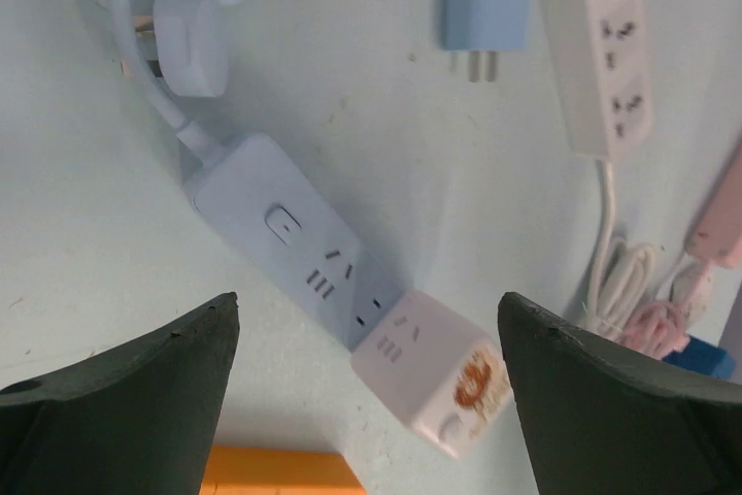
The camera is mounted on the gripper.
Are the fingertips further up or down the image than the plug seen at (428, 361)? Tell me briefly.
The fingertips are further up in the image.
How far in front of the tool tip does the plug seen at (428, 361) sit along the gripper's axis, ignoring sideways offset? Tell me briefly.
Roughly 0.5 in.
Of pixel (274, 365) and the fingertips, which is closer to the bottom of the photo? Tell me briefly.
Pixel (274, 365) is nearer the bottom of the photo than the fingertips.
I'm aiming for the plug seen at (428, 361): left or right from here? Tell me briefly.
Confirmed: right.
